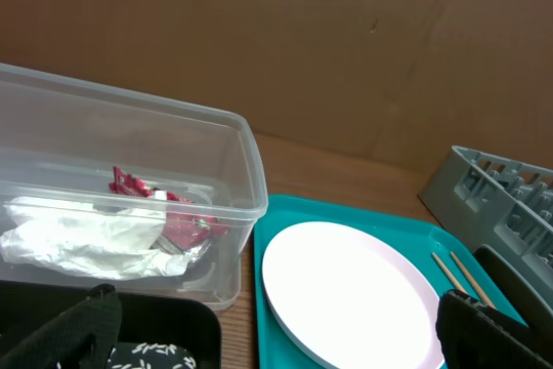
> Right or left: which way to slide the gripper toward the white tissue? Answer in JSON.
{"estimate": "left"}
> The white tissue — how far ahead of the fingertips along the approach axis, in millimetres? Answer in JSON.
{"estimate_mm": 132}
